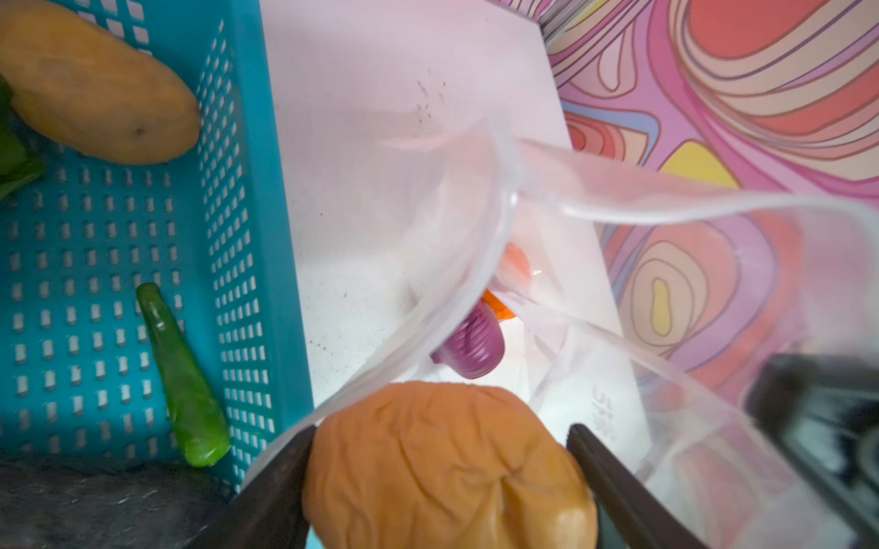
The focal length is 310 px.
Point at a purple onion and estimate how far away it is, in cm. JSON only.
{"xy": [472, 341], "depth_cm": 26.7}
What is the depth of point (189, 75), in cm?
19.6
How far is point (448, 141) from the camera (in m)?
0.364
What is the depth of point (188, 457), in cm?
16.8
